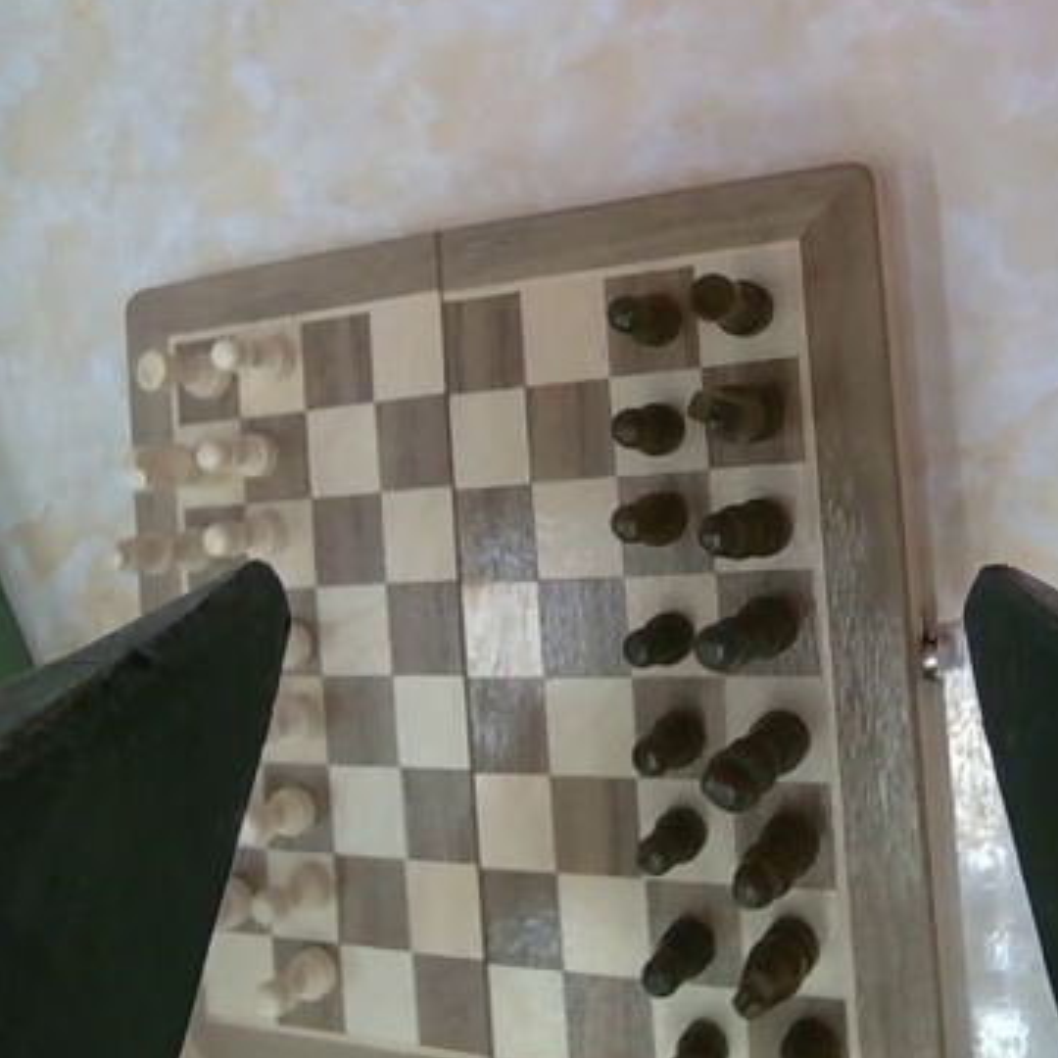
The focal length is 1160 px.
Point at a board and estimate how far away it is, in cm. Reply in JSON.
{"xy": [451, 480], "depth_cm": 37.7}
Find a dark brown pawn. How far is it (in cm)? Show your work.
Pixel: (686, 950)
Edges: (645, 989), (708, 927)
Span in the image = sqrt((708 - 645)^2 + (989 - 927)^2) = 88 px
Physical span ≈ 2.6 cm
Depth = focal length * physical span / span in the image = 1160 * 2.6 / 88 = 34.3 cm
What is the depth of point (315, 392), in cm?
39.9
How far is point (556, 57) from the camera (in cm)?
39.3
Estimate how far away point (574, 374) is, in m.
0.361
